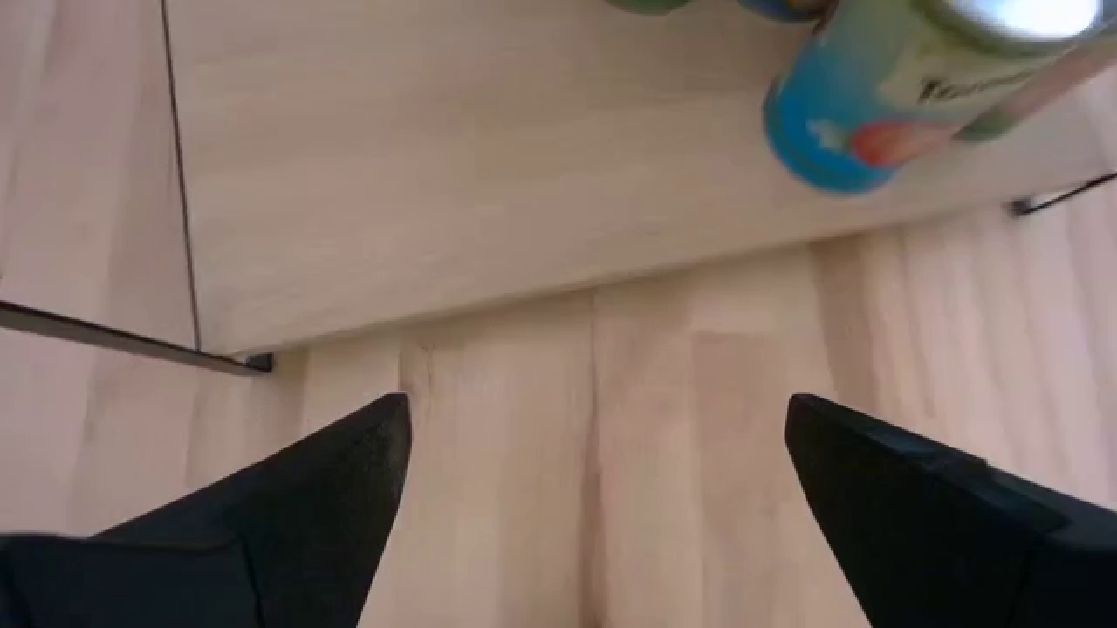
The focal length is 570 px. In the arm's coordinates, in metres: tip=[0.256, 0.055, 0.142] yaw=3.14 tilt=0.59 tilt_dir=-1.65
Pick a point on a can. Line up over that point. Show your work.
Can: pixel (910, 63)
Where the gripper would land: (559, 435)
Gap right in the picture ≈ 0.105 m
Gap up in the picture ≈ 0.113 m
Picture right, in the arm's axes = (cos(yaw), sin(yaw)) = (cos(3.14), sin(3.14)) = (-1.000, 0.002)
Picture up, in the arm's axes = (-sin(yaw), cos(yaw)) = (-0.002, -1.000)
Move = gap right · picture right + gap up · picture up = 0.105 · (-1.000, 0.002) + 0.113 · (-0.002, -1.000) = (-0.105, -0.113) m
Target = tip + move = (0.256, 0.055) + (-0.105, -0.113) = (0.151, -0.058) m
Length of the move = √((-0.105)² + (-0.113)²) = 0.154 m
Lined up to begin with (within 0.02 m)? 0.154 ≥ 0.02, so no
